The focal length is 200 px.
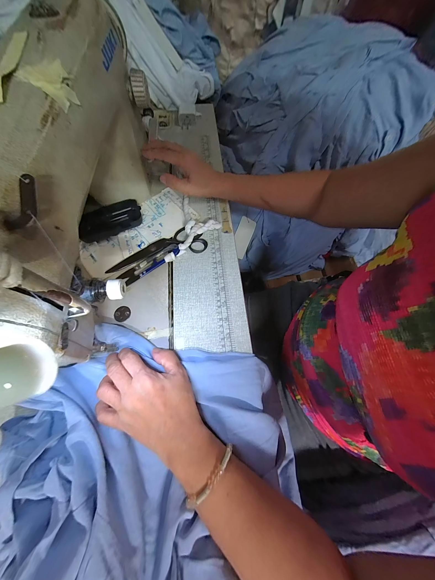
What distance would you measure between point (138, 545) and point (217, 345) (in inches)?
7.95

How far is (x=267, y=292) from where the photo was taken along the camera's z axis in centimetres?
49.8

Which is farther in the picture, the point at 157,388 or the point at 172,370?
the point at 172,370

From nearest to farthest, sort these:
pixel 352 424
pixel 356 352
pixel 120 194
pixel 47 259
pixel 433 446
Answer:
pixel 47 259 → pixel 433 446 → pixel 356 352 → pixel 352 424 → pixel 120 194

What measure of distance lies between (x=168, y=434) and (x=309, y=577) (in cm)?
15.3

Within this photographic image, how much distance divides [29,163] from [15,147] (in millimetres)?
12

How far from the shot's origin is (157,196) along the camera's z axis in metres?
0.40

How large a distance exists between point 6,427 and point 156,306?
0.694 ft

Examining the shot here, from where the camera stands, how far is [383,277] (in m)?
0.23

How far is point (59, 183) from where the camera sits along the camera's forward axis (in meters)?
0.15

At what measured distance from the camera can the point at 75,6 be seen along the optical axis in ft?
0.72

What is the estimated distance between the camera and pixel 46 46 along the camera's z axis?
0.580 feet

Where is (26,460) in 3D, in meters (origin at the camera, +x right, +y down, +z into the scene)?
(-0.194, 0.173, 0.201)

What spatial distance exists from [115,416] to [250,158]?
22.98 inches

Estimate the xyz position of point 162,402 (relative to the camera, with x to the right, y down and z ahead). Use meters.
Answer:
(-0.061, 0.127, 0.224)

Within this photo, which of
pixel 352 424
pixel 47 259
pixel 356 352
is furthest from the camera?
pixel 352 424

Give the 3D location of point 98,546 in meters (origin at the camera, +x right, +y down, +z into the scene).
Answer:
(-0.101, 0.217, 0.168)

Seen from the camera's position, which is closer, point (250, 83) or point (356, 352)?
point (356, 352)

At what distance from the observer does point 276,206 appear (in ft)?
1.27

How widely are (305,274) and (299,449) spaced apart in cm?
47.9

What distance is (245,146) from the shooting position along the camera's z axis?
50.5 centimetres

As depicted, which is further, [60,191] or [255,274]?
[255,274]

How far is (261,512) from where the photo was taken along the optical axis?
18.1cm
